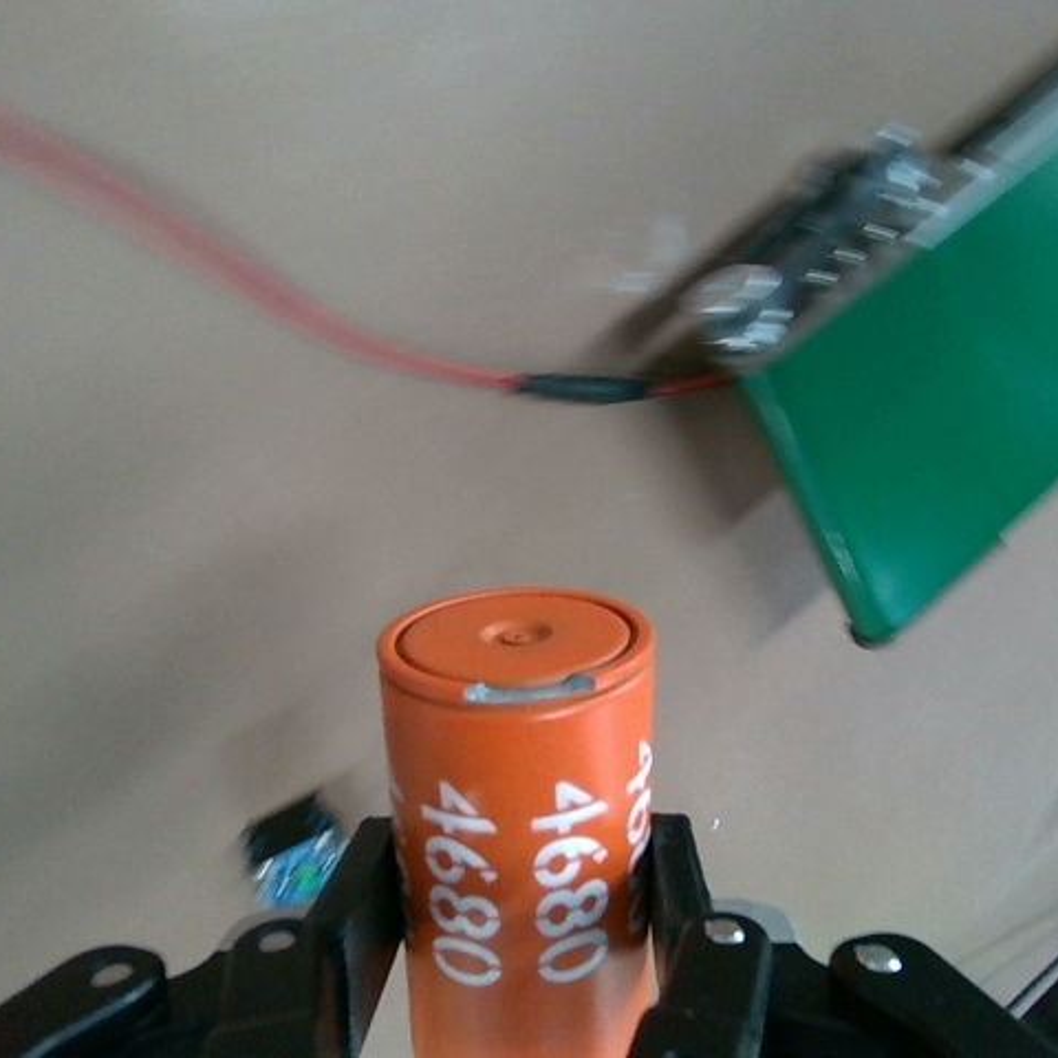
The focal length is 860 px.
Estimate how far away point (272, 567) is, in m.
0.316
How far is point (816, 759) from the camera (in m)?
0.494
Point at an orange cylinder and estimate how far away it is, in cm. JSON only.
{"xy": [516, 688], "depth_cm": 12.6}
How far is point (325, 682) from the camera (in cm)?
34.2
